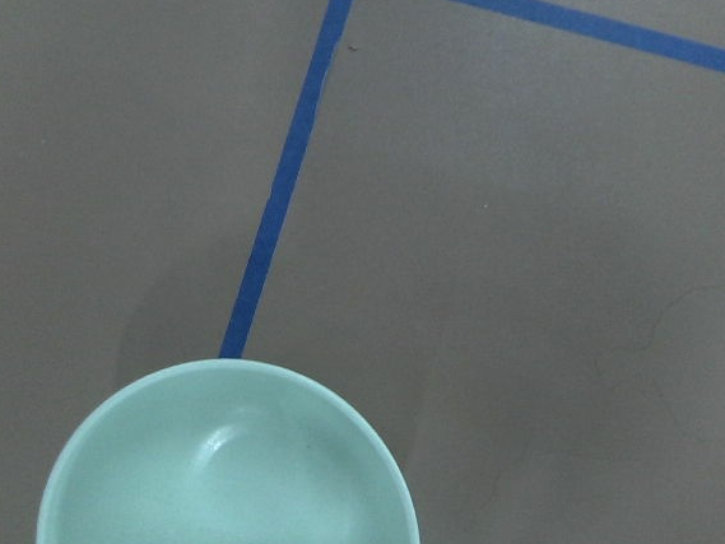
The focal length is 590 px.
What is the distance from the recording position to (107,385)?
270 millimetres

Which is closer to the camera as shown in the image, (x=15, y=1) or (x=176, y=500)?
(x=176, y=500)

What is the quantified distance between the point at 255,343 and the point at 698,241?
20.1cm

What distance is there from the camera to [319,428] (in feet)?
0.80

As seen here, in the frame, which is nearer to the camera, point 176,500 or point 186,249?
point 176,500

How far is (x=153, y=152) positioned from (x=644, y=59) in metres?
0.22

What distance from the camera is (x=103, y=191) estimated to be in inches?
10.61

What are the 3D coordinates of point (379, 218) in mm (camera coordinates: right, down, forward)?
(7, -24, 263)

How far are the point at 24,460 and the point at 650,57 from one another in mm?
335

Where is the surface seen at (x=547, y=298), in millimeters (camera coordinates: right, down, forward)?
(81, 12, 259)

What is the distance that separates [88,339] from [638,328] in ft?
0.81

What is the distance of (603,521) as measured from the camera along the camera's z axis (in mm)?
258

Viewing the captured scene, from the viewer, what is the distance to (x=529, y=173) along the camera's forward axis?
0.851ft

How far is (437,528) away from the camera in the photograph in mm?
261

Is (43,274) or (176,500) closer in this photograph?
(176,500)

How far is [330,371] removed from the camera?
0.26 metres

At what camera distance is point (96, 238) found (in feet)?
0.88

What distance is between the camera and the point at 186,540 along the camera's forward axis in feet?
0.81

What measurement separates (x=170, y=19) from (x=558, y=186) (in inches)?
7.54

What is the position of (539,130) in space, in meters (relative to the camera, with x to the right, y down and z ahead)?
(0.079, -0.063, 0.259)

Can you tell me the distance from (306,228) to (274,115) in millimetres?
53
